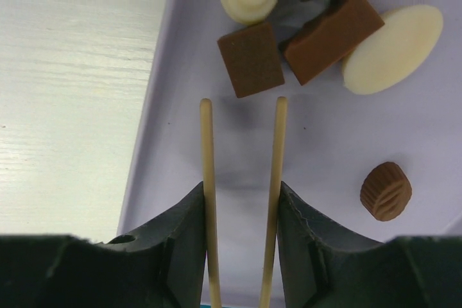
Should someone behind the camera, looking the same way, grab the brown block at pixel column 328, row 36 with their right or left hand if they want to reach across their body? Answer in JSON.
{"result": "left"}
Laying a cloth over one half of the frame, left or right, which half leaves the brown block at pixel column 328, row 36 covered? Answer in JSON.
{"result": "right"}
